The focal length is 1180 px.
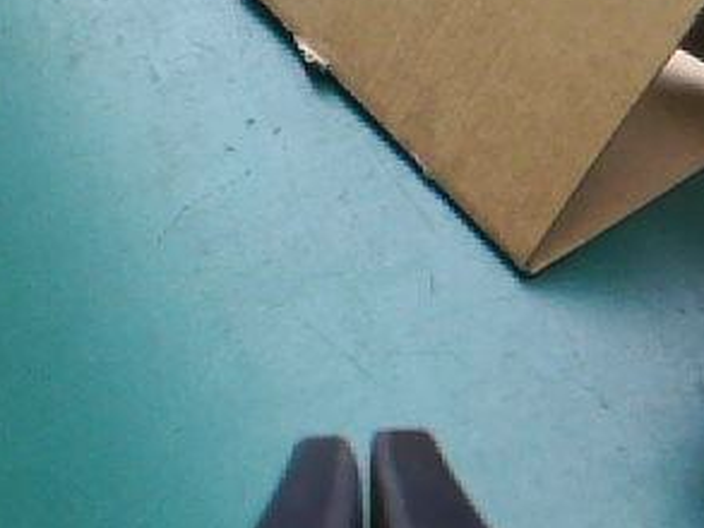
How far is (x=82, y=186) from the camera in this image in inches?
15.08

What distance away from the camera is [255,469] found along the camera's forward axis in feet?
1.042

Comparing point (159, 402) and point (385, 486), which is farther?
point (159, 402)

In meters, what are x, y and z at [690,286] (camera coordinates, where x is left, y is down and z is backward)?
(-0.096, 0.006, -0.338)

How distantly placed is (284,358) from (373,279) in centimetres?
3.6

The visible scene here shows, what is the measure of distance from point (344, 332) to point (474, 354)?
37 mm

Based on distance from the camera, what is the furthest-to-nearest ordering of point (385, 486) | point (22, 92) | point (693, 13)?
point (22, 92) → point (693, 13) → point (385, 486)

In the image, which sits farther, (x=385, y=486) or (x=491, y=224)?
(x=491, y=224)

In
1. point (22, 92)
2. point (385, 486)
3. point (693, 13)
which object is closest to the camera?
point (385, 486)

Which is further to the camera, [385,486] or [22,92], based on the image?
[22,92]

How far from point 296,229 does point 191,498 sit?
9.0 centimetres

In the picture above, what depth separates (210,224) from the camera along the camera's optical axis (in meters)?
0.368

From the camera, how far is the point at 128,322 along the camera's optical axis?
13.77 inches

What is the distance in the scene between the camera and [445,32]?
1.184 ft

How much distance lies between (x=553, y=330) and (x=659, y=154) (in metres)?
0.071

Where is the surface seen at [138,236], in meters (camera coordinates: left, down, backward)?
(0.066, -0.009, -0.369)

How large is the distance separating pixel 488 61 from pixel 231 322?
0.108 metres

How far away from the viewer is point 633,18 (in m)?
0.315

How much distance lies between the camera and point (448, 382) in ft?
1.072

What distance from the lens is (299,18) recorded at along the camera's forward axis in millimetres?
406

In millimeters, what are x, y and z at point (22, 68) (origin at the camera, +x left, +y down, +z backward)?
(117, -70, -419)

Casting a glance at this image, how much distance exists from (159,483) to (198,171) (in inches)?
4.26

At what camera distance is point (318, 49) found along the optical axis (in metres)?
0.401
